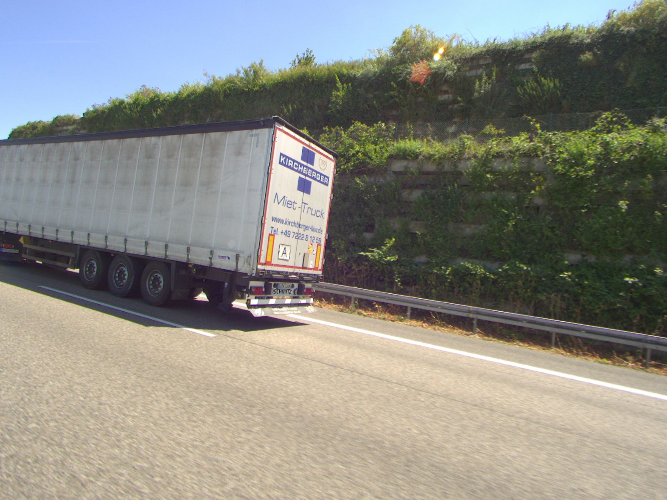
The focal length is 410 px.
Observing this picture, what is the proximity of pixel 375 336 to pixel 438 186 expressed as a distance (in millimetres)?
8524

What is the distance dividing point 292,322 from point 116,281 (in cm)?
522

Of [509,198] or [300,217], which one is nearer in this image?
[300,217]

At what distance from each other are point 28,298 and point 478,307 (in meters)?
12.9

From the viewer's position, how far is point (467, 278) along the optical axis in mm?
14333

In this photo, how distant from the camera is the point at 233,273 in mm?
8841

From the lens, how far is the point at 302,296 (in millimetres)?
7977

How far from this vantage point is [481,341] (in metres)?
11.2

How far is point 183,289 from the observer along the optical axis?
887cm

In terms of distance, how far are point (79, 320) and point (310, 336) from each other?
13.6 ft

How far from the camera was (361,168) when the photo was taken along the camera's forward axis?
31.1ft

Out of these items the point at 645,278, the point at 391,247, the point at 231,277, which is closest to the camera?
the point at 231,277

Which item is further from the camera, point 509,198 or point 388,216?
point 388,216

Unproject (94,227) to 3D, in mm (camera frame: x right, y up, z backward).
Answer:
(-6149, 554, -10330)

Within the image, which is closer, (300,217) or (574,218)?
(300,217)

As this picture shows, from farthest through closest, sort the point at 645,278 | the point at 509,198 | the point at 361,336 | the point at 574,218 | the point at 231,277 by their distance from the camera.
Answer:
the point at 509,198, the point at 574,218, the point at 645,278, the point at 361,336, the point at 231,277

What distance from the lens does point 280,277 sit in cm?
752

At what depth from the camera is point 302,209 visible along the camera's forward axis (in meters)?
7.50

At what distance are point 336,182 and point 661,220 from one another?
35.2 ft

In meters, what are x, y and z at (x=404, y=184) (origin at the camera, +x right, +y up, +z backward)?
(2.89, 2.58, -17.19)

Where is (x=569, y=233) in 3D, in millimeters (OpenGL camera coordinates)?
(7703, 523, -13878)

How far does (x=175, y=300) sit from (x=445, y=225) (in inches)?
422

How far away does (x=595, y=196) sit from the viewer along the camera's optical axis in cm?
1390
